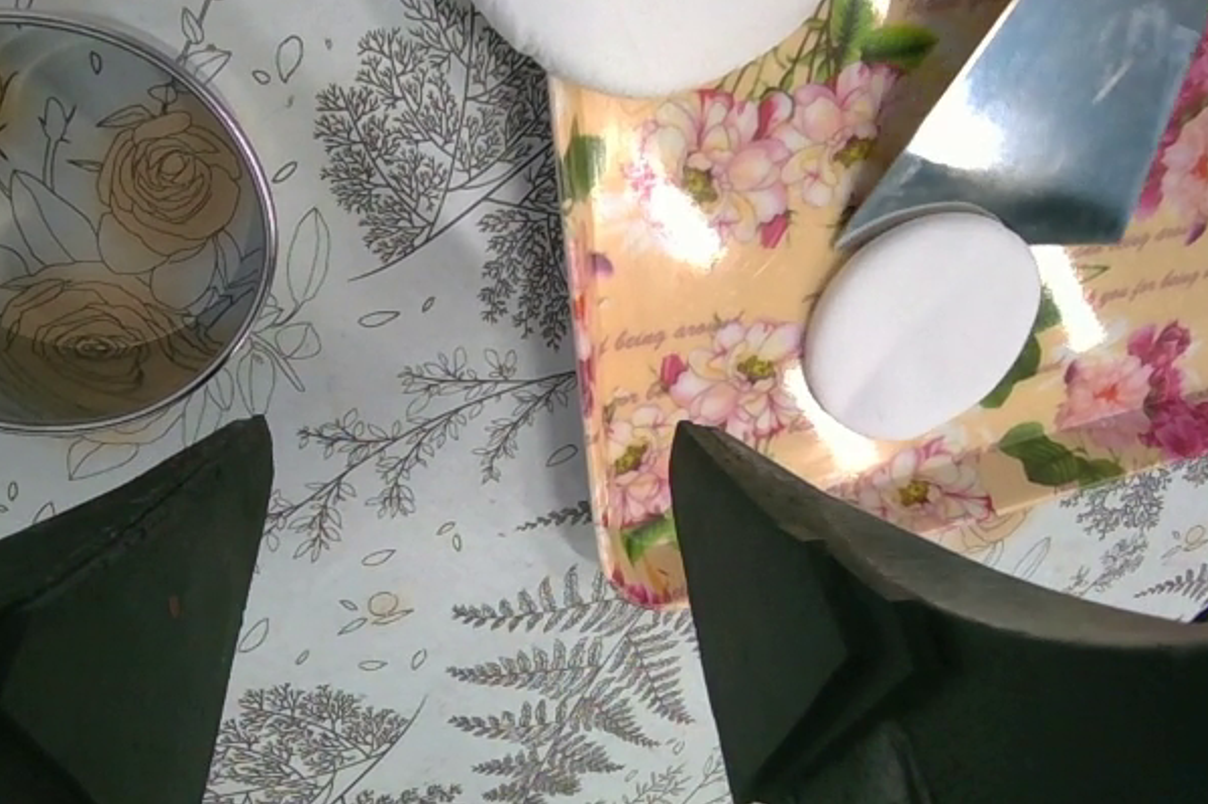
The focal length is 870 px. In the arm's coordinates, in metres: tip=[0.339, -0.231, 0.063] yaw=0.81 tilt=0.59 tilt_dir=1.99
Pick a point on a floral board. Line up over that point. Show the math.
Floral board: pixel (1176, 358)
Spot straight below the gripper: (417, 348)
Offset right in the picture ≈ 0.224 m
Offset up in the picture ≈ -0.021 m
Picture right, in the arm's axes = (cos(yaw), sin(yaw)) = (cos(0.81), sin(0.81)) = (0.689, 0.724)
Picture up, in the arm's axes = (-sin(yaw), cos(yaw)) = (-0.724, 0.689)
Move = offset right * picture right + offset up * picture up = 0.224 * (0.689, 0.724) + (-0.021) * (-0.724, 0.689) = (0.170, 0.148) m
Goal = tip + move = (0.339, -0.231) + (0.170, 0.148) = (0.509, -0.083) m
Length of the move = sqrt(0.170^2 + 0.148^2) = 0.225 m
Already lined up (within 0.02 m)? 0.225 >= 0.02, so no
